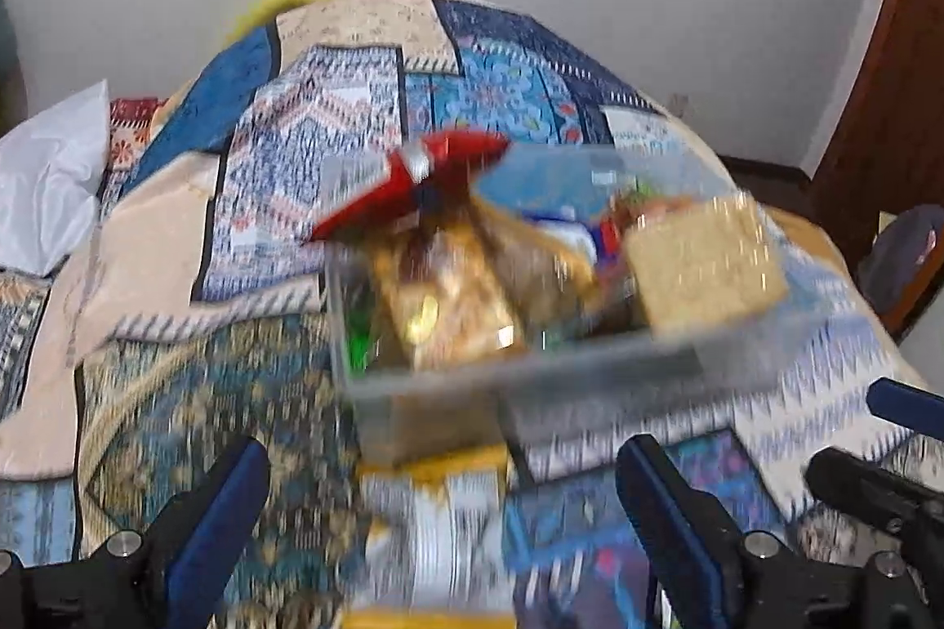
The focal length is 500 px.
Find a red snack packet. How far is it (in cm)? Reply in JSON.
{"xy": [427, 170], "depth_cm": 19.0}
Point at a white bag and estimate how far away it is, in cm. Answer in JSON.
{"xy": [19, 207], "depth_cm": 55.2}
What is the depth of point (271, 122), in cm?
43.1
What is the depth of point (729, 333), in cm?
20.0
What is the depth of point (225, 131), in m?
0.407
